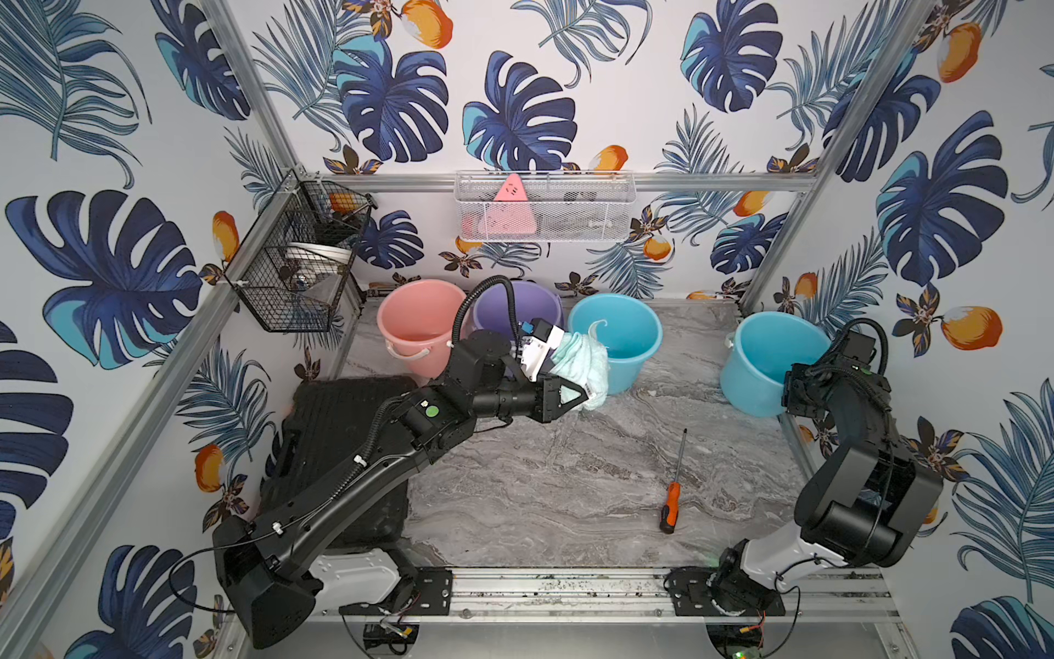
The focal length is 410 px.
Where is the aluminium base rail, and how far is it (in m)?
(472, 592), 0.772 m
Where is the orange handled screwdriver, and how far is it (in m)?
(668, 521), 0.818 m
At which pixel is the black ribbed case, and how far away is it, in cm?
(325, 423), 89.6 cm
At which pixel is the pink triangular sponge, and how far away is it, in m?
(509, 212), 0.924 m
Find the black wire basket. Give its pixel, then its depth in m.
(291, 273), 0.848 m
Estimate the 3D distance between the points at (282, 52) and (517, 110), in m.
0.446
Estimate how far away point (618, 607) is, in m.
0.750
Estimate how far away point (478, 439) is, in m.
0.962
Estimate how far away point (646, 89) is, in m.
0.810
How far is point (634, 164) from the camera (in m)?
0.938
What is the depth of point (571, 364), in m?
0.620
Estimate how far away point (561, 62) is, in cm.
77.2
